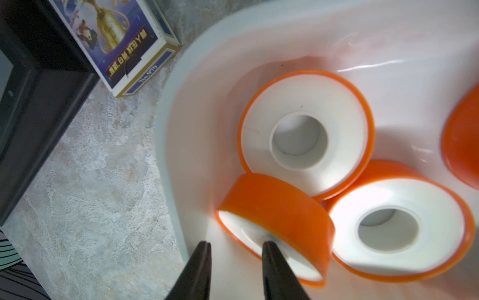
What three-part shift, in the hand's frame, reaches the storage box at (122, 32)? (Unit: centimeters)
Left by 7.7 centimetres, up by 10.4 centimetres and forward by 7.2 centimetres.

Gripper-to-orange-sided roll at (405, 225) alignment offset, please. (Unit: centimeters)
Right by 10.7 centimetres and up by 0.1 centimetres.

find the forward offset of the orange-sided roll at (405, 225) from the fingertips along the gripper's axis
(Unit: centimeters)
1.3 centimetres.

